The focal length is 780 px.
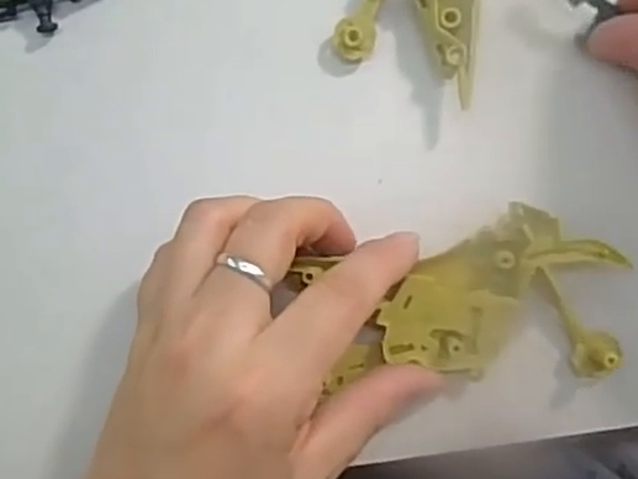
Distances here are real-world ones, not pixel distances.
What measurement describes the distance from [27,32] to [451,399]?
18.8 cm

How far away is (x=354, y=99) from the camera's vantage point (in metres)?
0.264

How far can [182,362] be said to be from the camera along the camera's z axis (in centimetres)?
20.8

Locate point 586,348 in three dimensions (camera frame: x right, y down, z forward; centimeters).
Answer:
(8.0, 3.2, 25.6)

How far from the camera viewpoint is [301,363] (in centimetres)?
20.4

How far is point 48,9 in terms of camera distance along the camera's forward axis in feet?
0.845

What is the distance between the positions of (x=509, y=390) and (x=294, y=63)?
12.6cm

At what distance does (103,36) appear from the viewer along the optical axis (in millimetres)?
262

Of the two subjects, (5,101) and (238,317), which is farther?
(5,101)

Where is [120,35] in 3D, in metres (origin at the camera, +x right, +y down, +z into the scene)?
(-0.069, -0.071, 0.261)

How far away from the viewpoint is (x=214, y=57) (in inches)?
10.33

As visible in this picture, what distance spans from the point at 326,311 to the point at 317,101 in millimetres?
83

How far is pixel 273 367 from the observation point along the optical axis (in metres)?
0.202

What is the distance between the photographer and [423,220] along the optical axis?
26.0 cm

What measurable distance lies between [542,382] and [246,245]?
0.357 feet

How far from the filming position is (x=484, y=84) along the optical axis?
264 millimetres

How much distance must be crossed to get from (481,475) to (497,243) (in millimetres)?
221

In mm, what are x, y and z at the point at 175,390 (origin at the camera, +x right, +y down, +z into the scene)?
(-38, 39, 205)
